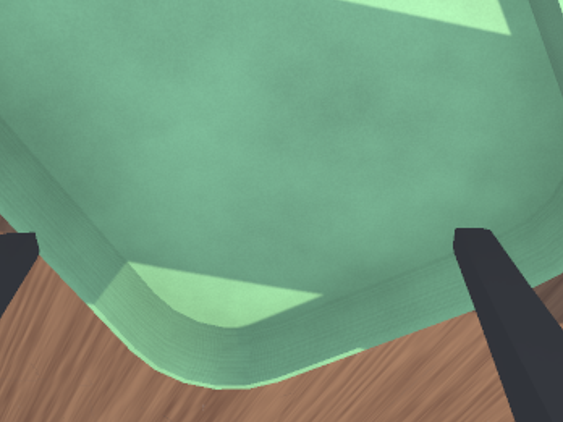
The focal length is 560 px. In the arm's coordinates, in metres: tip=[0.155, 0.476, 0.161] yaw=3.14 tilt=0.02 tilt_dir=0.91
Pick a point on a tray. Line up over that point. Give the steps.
Tray: at (246, 73)
Where the gripper would land: (272, 70)
Error right in the picture ~ -0.008 m
Error up in the picture ~ -0.001 m
Picture right, in the arm's axes = (cos(yaw), sin(yaw)) = (cos(3.14), sin(3.14)) = (-1.000, 0.002)
Picture up, in the arm's axes = (-sin(yaw), cos(yaw)) = (-0.002, -1.000)
Move = error right * picture right + error up * picture up = -0.008 * (-1.000, 0.002) + (-0.001) * (-0.002, -1.000) = (0.008, 0.001) m
Target = tip + move = (0.155, 0.476) + (0.008, 0.001) = (0.163, 0.477) m
Distance to move = sqrt(0.008**2 + 0.001**2) = 0.008 m
Lined up to begin with (within 0.02 m)? 0.008 < 0.02, so yes
